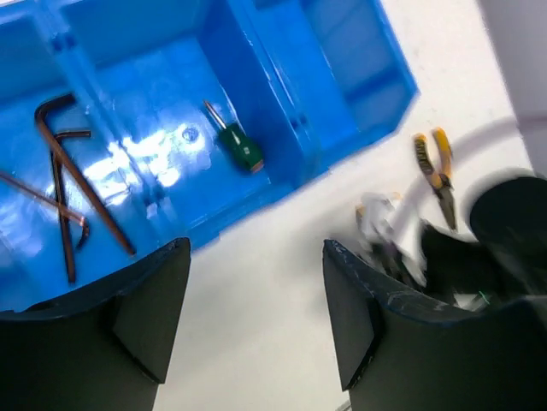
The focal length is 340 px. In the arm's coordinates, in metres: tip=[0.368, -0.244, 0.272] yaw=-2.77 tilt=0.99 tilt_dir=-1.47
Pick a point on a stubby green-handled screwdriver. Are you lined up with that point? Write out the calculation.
Stubby green-handled screwdriver: at (245, 153)
Spot straight below the gripper: (180, 234)
Error right in the picture ≈ 0.067 m
Error up in the picture ≈ 0.093 m
Picture right, in the arm's axes = (cos(yaw), sin(yaw)) = (cos(-2.77), sin(-2.77)) = (-0.932, -0.363)
Picture up, in the arm's axes = (-sin(yaw), cos(yaw)) = (0.363, -0.932)
Move = error right × picture right + error up × picture up = 0.067 × (-0.932, -0.363) + 0.093 × (0.363, -0.932) = (-0.029, -0.111) m
Target = tip + move = (0.368, -0.244) + (-0.029, -0.111) = (0.339, -0.355) m
Length of the move = √((-0.029)² + (-0.111)²) = 0.115 m
Lined up (within 0.02 m)? 0.115 ≥ 0.02, so no
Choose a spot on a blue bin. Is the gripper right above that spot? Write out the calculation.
Blue bin: at (312, 76)
Spot straight below the gripper: (180, 234)
Error right in the picture ≈ 0.168 m
Error up in the picture ≈ 0.210 m
Picture right, in the arm's axes = (cos(yaw), sin(yaw)) = (cos(-2.77), sin(-2.77)) = (-0.932, -0.363)
Picture up, in the arm's axes = (-sin(yaw), cos(yaw)) = (0.363, -0.932)
Move = error right × picture right + error up × picture up = 0.168 × (-0.932, -0.363) + 0.210 × (0.363, -0.932) = (-0.080, -0.257) m
Target = tip + move = (0.368, -0.244) + (-0.080, -0.257) = (0.288, -0.501) m
Length of the move = √((-0.080)² + (-0.257)²) = 0.269 m
Lined up (within 0.02 m)? 0.269 ≥ 0.02, so no
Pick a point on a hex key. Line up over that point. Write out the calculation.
Hex key: at (65, 100)
Spot straight below the gripper: (180, 234)
Error right in the picture ≈ -0.119 m
Error up in the picture ≈ 0.138 m
Picture right, in the arm's axes = (cos(yaw), sin(yaw)) = (cos(-2.77), sin(-2.77)) = (-0.932, -0.363)
Picture up, in the arm's axes = (-sin(yaw), cos(yaw)) = (0.363, -0.932)
Move = error right × picture right + error up × picture up = -0.119 × (-0.932, -0.363) + 0.138 × (0.363, -0.932) = (0.161, -0.085) m
Target = tip + move = (0.368, -0.244) + (0.161, -0.085) = (0.529, -0.329) m
Length of the move = √(0.161² + (-0.085)²) = 0.182 m
Lined up before the move (within 0.02 m)? 0.182 ≥ 0.02, so no
